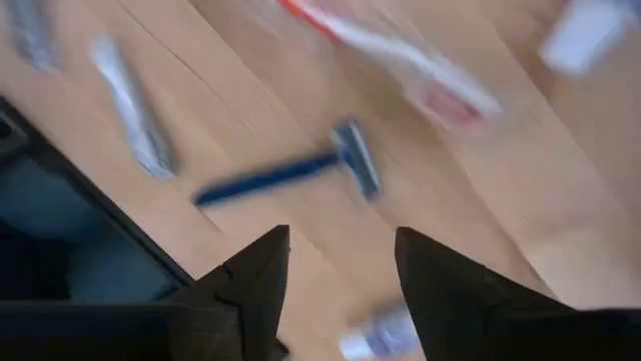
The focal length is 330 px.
1. What's the remaining forward stroke to the silver tube at <131, 111>?
[A] 96 millimetres
[B] 186 millimetres
[A]
2. The red-and-white toothbrush at <401, 60> — how far ahead of the fingertips along the approach axis?
[A] 29 millimetres
[B] 115 millimetres
[C] 57 millimetres
[C]
3. left or right for the silver tube at <131, 111>
[A] right
[B] left
[B]
4. What is the lateral distance, with direction, from the gripper tips to the red-and-white toothbrush at <401, 60>?
[A] 26 millimetres to the right
[B] 26 millimetres to the left
[A]
5. What's the vertical misalignment between the gripper heading and the red-and-white toothbrush at <401, 60>, seen in the wrist cam?
[A] 56 millimetres down
[B] 56 millimetres up
[B]
